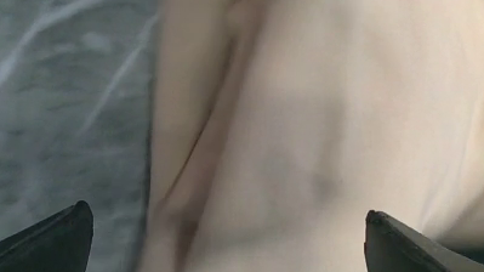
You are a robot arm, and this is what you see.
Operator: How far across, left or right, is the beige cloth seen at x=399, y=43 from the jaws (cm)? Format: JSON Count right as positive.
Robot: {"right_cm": 6.7}
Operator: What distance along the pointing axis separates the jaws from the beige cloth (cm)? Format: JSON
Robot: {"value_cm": 7.9}
